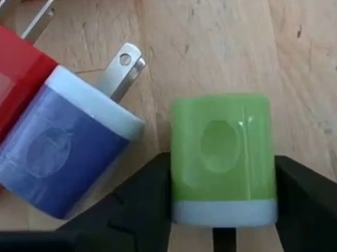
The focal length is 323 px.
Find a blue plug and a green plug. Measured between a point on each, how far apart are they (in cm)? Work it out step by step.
Blue plug: pixel (63, 151), depth ≈ 8.3 cm
Green plug: pixel (222, 156), depth ≈ 8.2 cm
Difference across the image ≈ 4.1 cm
Depth difference = 8.3 - 8.2 = 0.1 cm
Distance = sqrt(difference across the image^2 + depth difference^2) = sqrt(4.1^2 + 0.1^2) = 4.1 cm
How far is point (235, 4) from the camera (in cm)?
11.7
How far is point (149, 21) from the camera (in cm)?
11.5
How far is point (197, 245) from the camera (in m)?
0.11
